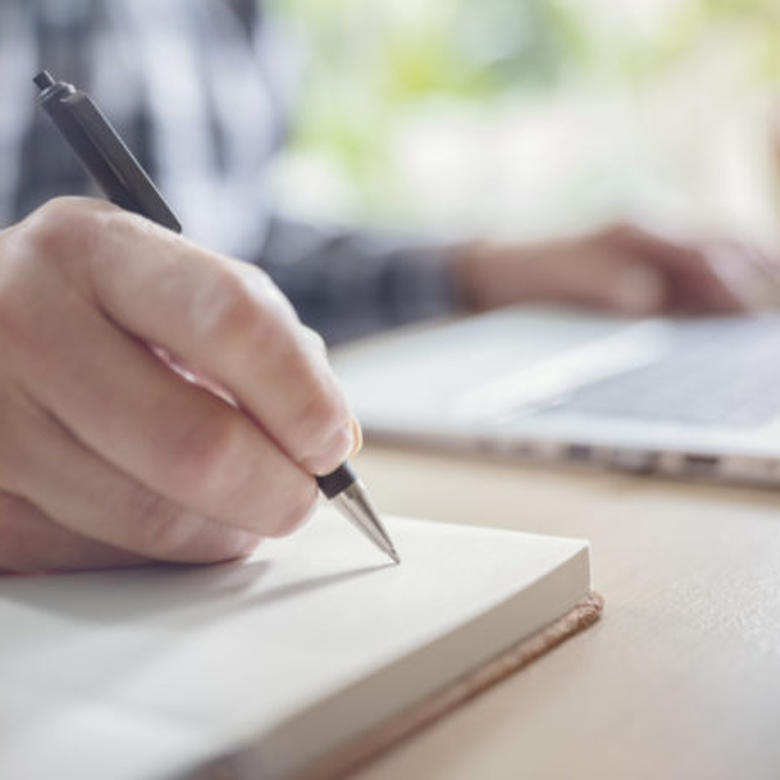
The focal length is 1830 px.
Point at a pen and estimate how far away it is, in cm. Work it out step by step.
Position in the image: (156, 207)
Endpoints: (43, 70), (399, 560)
Apparent size = √((399 − 43)² + (560 − 70)²) = 606 px
Physical size ≈ 13.6 cm
Depth = focal length × physical size / apparent size = 1830 × 13.6 / 606 = 41.1 cm
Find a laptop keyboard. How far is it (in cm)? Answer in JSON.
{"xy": [731, 370], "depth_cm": 59.0}
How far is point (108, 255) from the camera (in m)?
0.38
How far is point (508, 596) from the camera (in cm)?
37.1
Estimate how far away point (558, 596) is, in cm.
38.4
